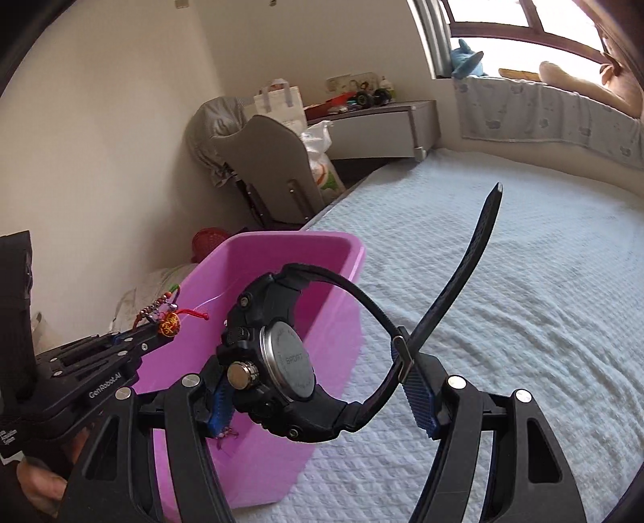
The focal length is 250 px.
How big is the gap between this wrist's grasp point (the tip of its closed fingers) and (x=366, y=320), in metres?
0.31

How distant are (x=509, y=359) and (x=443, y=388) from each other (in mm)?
332

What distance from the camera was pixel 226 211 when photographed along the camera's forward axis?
4.386 feet

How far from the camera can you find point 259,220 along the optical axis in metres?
1.29

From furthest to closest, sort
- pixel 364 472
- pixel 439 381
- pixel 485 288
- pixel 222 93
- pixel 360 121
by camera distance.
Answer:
pixel 222 93, pixel 360 121, pixel 485 288, pixel 364 472, pixel 439 381

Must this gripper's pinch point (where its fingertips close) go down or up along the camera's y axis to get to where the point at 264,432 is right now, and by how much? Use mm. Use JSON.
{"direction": "down", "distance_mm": 74}

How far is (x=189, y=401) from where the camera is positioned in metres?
0.07

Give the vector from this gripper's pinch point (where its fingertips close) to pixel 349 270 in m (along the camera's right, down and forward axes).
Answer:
(0.026, -0.040, 0.123)

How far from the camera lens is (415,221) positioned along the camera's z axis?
61.4 cm

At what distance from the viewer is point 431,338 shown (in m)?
0.36

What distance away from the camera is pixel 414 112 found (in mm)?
690

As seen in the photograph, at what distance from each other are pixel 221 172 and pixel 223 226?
0.34 meters

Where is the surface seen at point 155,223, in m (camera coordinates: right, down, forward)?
(-0.852, -0.257, 1.027)

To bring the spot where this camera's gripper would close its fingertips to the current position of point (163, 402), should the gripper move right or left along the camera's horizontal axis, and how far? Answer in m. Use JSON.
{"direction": "left", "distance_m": 0.058}

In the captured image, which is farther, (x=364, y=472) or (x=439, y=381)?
(x=364, y=472)

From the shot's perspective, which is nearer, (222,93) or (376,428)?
(376,428)

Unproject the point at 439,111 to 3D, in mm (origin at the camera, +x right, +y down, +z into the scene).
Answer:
(576, -807, 930)

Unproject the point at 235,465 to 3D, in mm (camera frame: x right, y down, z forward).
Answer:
(-61, 132, 125)

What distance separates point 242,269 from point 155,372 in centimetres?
22.7

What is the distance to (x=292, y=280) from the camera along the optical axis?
114 millimetres

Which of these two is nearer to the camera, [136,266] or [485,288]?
[485,288]

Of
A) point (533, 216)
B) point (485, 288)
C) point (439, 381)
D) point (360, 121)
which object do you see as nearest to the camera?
point (439, 381)

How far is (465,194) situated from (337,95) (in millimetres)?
980

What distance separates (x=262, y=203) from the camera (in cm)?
105.9

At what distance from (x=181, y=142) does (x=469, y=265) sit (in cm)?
140.6

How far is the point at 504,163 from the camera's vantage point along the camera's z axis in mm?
770

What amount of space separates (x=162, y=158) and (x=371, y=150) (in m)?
1.02
